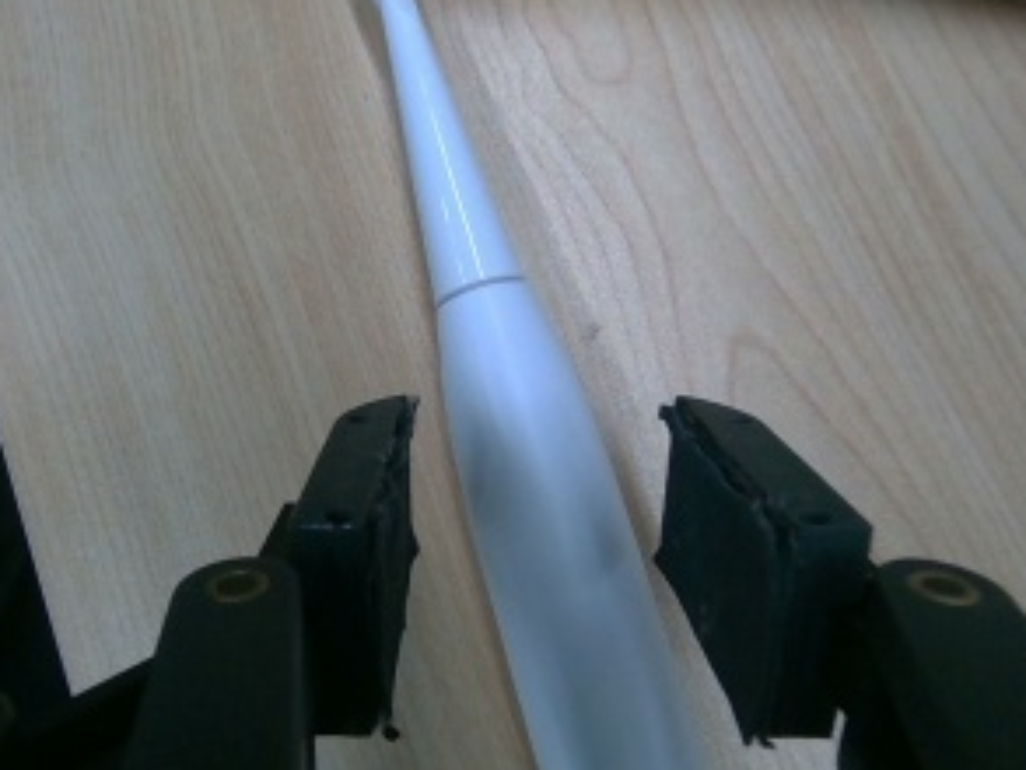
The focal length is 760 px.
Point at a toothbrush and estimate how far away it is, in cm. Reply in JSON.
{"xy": [614, 733], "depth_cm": 9.4}
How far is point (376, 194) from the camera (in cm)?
14.2
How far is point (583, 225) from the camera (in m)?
0.140
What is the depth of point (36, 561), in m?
0.137
